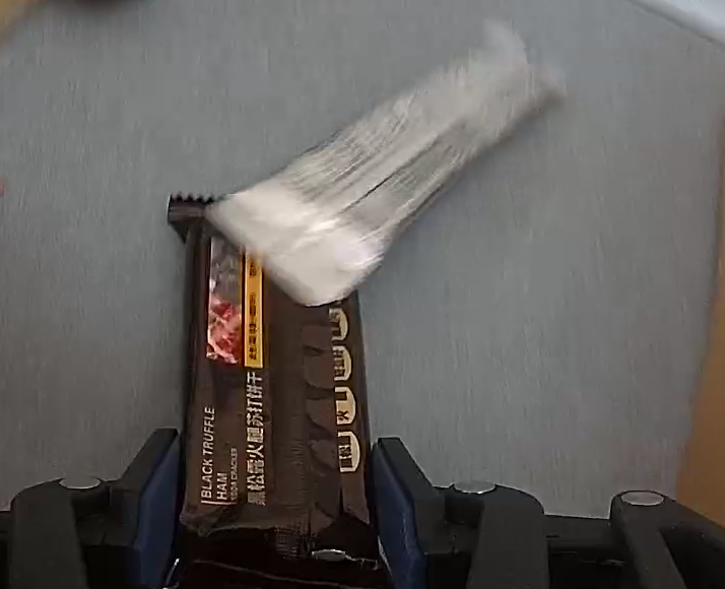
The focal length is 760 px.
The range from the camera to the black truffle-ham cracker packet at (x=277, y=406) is 13 cm.
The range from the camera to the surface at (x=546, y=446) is 19 cm.
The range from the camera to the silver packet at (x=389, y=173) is 20 cm.
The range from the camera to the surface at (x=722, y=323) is 22 cm.
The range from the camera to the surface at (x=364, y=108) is 25 cm.
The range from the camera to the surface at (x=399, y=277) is 22 cm.
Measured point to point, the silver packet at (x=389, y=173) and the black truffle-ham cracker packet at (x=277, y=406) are 8 cm apart.
